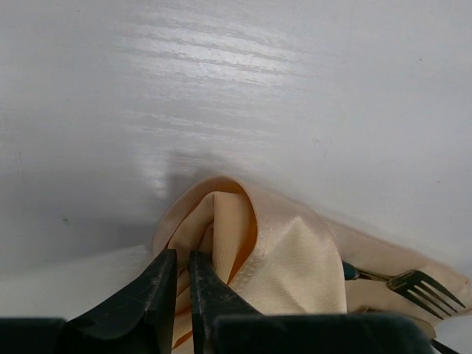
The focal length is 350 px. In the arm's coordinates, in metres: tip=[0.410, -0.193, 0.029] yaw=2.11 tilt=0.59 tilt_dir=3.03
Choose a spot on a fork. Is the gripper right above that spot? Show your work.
Fork: pixel (413, 285)
Going straight down, the gripper lands at: (182, 256)
Gap right in the picture ≈ 0.161 m
Gap up in the picture ≈ -0.059 m
Picture right, in the arm's axes = (cos(yaw), sin(yaw)) = (cos(2.11), sin(2.11)) = (-0.513, 0.858)
Picture up, in the arm's axes = (-sin(yaw), cos(yaw)) = (-0.858, -0.513)
Move = gap right · picture right + gap up · picture up = 0.161 · (-0.513, 0.858) + (-0.059) · (-0.858, -0.513) = (-0.032, 0.168) m
New position = tip + move = (0.410, -0.193) + (-0.032, 0.168) = (0.378, -0.025) m
Length of the move = √((-0.032)² + 0.168²) = 0.171 m
Lined up (within 0.02 m)? 0.171 ≥ 0.02, so no
